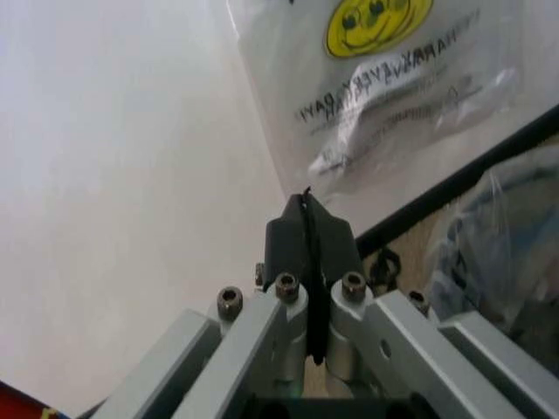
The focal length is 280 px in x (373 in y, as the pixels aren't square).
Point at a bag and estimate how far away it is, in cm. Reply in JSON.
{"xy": [360, 80], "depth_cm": 39.4}
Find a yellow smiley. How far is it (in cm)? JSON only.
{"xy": [365, 26], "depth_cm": 36.9}
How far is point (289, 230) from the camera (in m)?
0.118
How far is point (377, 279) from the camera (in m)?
0.579
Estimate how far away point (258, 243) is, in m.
0.533
